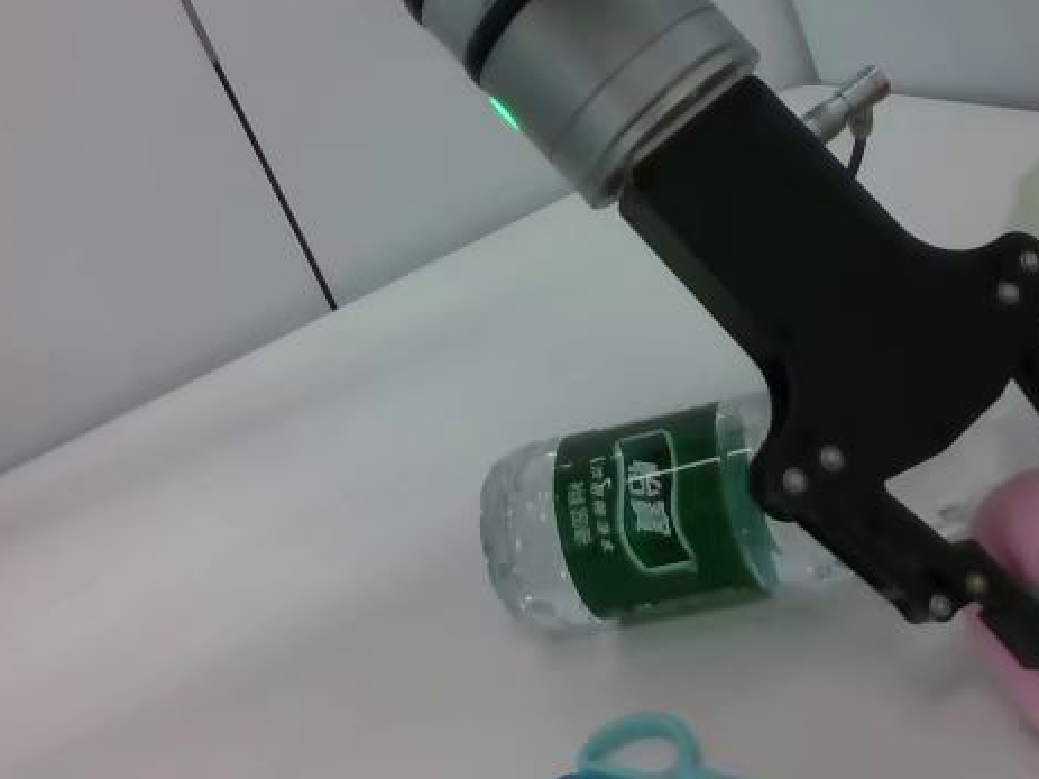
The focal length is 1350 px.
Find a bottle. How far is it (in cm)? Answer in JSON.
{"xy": [611, 526], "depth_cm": 40.9}
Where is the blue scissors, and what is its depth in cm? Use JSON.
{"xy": [640, 728], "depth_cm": 39.0}
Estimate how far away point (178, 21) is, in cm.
79.3
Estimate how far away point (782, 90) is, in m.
0.940
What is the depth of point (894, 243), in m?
0.308
